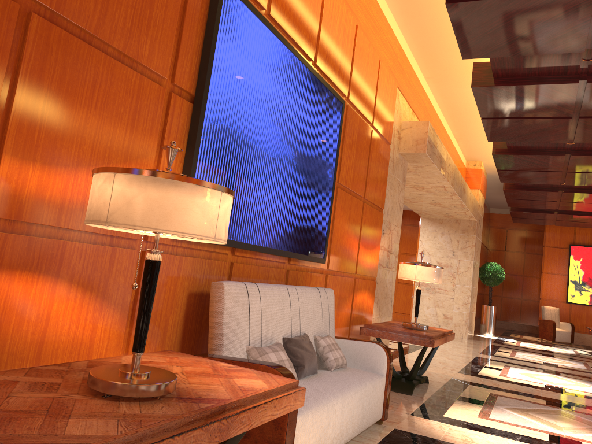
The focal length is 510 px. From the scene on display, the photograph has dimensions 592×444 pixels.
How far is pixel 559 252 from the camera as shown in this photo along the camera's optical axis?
1539 cm

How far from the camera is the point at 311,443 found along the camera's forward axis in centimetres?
253

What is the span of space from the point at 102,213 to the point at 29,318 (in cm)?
74

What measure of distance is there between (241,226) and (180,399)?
5.29 feet

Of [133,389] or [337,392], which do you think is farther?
[337,392]

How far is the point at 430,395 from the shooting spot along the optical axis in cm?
505

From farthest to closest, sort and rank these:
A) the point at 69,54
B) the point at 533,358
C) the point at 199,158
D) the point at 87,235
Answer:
the point at 533,358, the point at 199,158, the point at 87,235, the point at 69,54

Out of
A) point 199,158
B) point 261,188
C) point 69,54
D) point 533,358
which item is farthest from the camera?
point 533,358

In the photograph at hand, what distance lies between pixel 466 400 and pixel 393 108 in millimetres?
3329

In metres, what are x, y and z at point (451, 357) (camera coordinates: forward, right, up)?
(8.17, 2.48, -2.49)

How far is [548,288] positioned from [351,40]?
43.8ft

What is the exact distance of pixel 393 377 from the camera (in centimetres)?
524

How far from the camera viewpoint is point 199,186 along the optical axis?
1.52 meters

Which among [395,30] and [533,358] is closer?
[395,30]

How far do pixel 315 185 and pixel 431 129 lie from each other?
3.23 m

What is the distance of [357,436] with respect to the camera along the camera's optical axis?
135 inches

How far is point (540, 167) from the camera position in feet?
28.3

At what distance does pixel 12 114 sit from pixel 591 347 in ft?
52.6

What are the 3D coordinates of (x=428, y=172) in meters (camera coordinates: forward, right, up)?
(7.66, 1.97, 0.43)

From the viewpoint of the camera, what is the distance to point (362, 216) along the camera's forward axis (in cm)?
540

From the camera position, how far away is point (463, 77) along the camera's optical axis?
761 centimetres

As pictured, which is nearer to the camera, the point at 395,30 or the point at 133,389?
the point at 133,389

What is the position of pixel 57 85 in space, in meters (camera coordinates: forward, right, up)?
(1.97, -0.92, 0.44)
